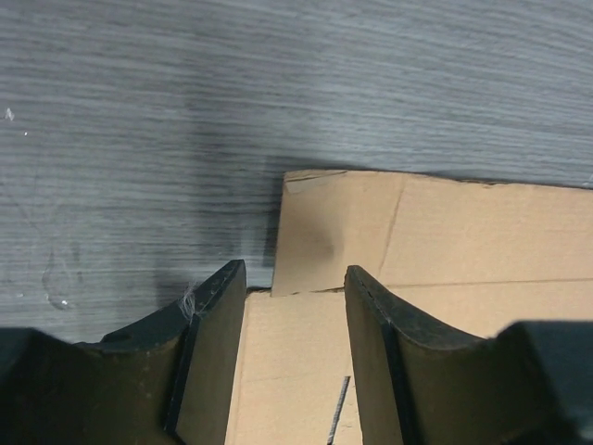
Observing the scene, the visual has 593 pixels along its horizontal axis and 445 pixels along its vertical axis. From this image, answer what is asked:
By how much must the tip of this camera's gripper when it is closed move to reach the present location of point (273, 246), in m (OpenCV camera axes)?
(-0.008, -0.007, 0.011)

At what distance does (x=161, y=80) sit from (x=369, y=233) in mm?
108

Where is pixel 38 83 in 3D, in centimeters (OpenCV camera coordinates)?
(-8.1, -4.4, 11.3)

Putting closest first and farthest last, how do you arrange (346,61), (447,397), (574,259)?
(447,397) < (346,61) < (574,259)

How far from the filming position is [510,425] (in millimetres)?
40

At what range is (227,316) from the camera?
0.372 feet

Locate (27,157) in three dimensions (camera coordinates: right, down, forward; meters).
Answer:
(-0.090, -0.022, 0.120)

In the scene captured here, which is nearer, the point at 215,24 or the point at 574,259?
the point at 215,24

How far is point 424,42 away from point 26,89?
0.142 m

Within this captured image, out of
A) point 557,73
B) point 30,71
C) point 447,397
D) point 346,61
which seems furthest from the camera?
point 557,73

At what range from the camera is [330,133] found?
147 mm

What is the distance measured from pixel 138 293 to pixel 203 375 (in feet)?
0.260

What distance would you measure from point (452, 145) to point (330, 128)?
6.1 cm

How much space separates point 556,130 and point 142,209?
0.197 meters

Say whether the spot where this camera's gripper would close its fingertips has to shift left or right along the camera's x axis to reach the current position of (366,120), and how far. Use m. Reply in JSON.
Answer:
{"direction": "right", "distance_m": 0.031}

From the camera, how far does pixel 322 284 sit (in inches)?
6.94

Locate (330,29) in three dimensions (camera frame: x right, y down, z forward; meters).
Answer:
(0.012, -0.071, 0.131)

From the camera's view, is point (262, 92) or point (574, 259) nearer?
point (262, 92)

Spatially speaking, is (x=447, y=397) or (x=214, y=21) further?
(x=214, y=21)

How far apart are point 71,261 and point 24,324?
3.4 centimetres

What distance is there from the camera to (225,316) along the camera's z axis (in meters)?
0.110

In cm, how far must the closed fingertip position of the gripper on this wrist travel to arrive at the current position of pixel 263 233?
1.9

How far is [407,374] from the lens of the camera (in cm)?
6.5

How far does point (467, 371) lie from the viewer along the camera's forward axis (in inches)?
1.85

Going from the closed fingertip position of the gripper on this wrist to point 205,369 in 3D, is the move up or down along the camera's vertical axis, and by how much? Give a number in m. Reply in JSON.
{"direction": "down", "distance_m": 0.018}

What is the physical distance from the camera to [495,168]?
0.177 meters

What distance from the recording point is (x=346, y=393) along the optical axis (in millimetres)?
214
